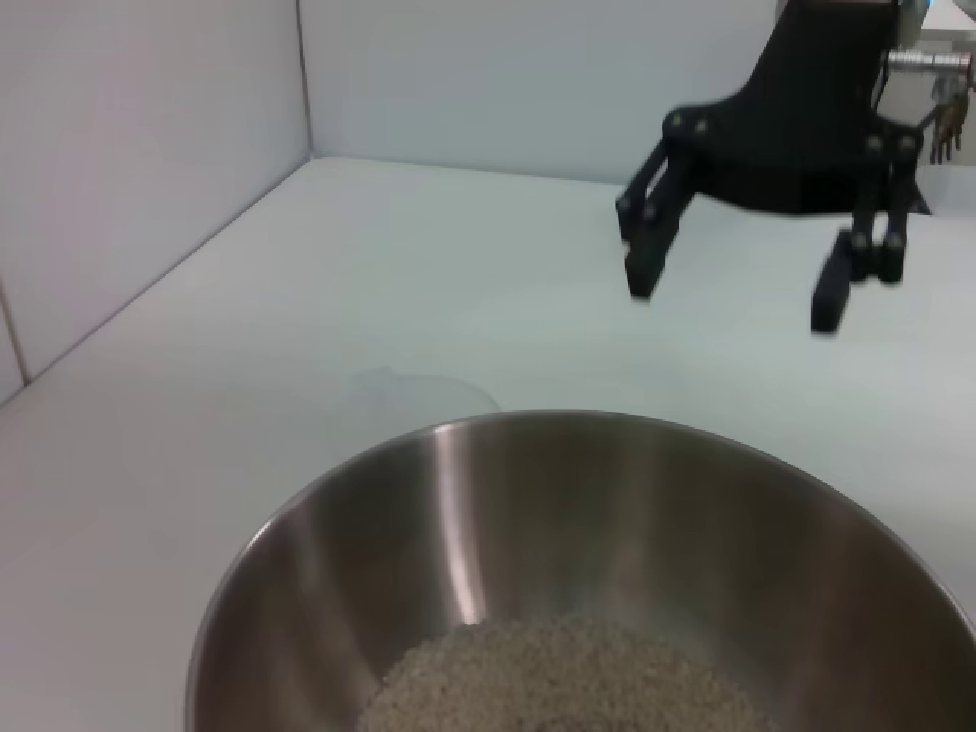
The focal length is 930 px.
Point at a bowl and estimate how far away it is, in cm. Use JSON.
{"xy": [610, 505], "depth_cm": 36.6}
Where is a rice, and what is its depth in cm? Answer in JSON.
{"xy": [565, 677], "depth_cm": 35.0}
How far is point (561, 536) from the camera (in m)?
0.369
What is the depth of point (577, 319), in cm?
59.2
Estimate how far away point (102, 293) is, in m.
0.578
